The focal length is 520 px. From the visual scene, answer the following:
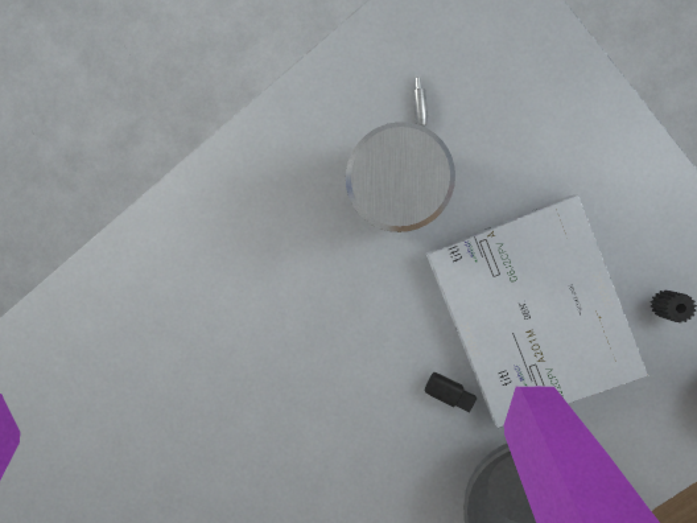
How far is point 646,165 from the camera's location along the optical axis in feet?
1.484

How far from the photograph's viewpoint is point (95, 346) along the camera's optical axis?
489mm

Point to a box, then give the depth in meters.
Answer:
(537, 307), 0.444 meters

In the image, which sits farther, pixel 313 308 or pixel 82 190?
pixel 82 190

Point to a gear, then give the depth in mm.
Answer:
(673, 305), 436 mm

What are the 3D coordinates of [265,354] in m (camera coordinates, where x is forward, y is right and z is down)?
(0.481, -0.077, 0.086)

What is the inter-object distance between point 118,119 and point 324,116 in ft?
2.686

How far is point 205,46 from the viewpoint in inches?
42.75

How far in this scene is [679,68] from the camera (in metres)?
1.044

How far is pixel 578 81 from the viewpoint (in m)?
0.450

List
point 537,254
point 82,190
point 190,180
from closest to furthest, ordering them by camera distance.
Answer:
point 537,254 < point 190,180 < point 82,190

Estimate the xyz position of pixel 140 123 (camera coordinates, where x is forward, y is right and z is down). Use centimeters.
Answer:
(110.4, -44.6, -29.6)

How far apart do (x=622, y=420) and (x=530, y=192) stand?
0.707 feet

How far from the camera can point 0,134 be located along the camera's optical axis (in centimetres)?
112.2

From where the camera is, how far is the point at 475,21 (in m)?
0.451

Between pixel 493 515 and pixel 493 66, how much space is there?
0.392 m

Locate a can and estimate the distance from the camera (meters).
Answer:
(400, 177), 0.354 meters

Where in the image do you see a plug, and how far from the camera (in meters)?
[449,392], 0.458 meters

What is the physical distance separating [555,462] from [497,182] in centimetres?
39.8

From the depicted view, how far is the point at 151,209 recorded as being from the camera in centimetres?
47.6
